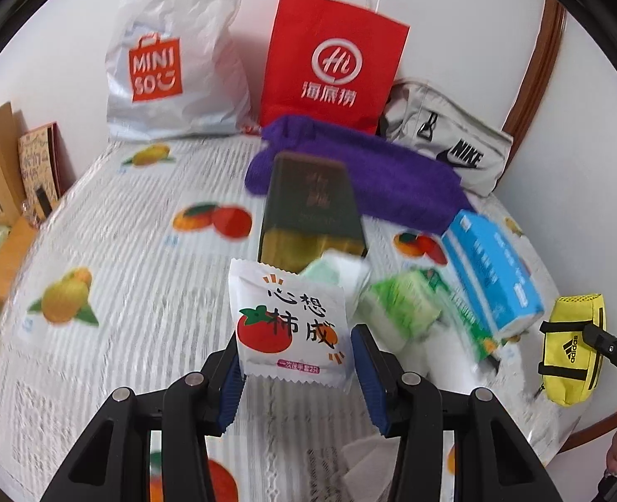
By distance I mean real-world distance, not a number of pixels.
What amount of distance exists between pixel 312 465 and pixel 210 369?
0.11 meters

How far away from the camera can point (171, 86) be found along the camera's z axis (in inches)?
10.27

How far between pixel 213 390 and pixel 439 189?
0.47 m

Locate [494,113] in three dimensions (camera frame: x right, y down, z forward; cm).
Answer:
(56.1, -42.2, 53.3)

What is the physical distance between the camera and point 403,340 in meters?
0.16

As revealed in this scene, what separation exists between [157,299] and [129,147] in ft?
0.98

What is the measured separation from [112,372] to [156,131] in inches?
13.99

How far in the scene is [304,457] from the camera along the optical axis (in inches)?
4.94

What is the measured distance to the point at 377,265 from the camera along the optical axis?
0.26 m

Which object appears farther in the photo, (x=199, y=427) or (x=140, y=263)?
(x=140, y=263)

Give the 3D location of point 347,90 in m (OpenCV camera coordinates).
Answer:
(0.071, -0.285, 0.386)

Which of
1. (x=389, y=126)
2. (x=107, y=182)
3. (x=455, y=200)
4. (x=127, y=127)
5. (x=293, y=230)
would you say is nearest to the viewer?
(x=293, y=230)

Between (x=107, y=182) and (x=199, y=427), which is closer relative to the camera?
(x=199, y=427)

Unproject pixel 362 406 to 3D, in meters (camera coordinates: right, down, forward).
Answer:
(0.040, 0.112, 0.158)

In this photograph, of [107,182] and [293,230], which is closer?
[293,230]

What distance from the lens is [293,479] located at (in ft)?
0.37

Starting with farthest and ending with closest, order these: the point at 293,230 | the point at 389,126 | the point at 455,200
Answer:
the point at 389,126
the point at 455,200
the point at 293,230

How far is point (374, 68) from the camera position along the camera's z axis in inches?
13.96

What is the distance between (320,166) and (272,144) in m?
0.11

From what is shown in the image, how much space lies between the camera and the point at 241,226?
25.3 centimetres

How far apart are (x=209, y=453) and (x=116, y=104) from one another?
0.46 m

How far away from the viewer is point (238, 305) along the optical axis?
102 millimetres

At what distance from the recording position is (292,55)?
32.9 cm
